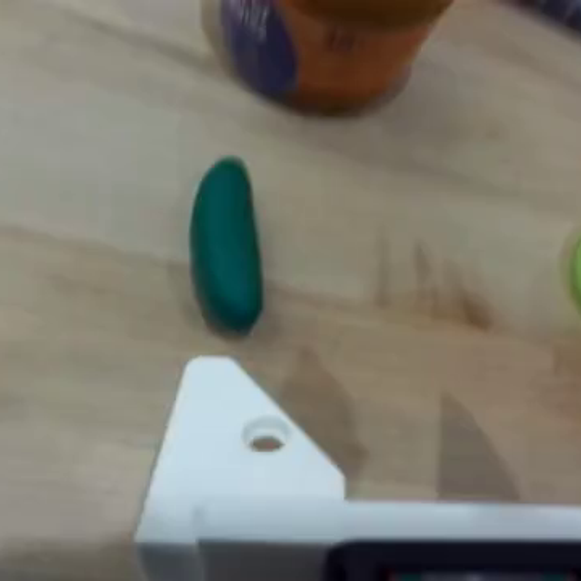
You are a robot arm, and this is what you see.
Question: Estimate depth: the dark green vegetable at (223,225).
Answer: That's 27.9 centimeters.

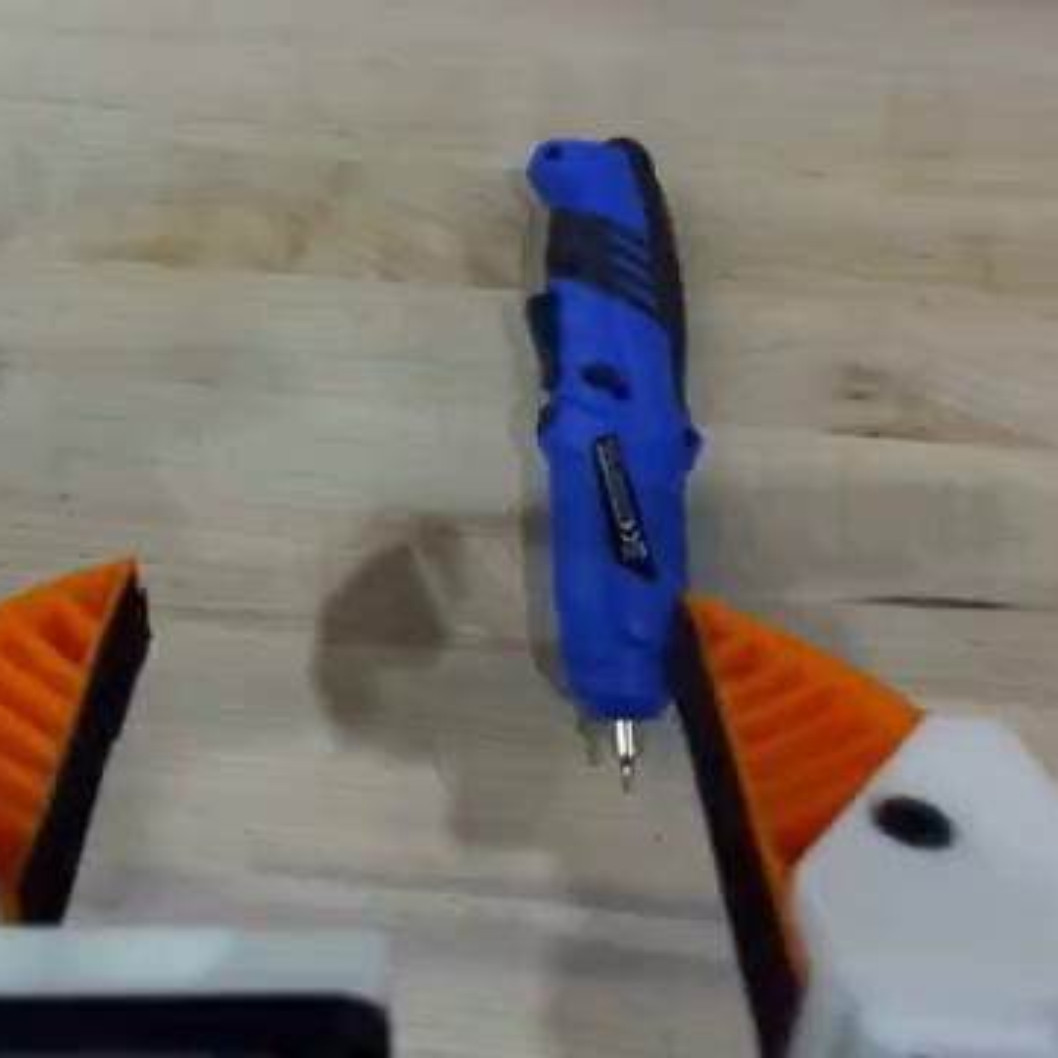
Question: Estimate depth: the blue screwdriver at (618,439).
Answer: That's 36.2 centimeters.

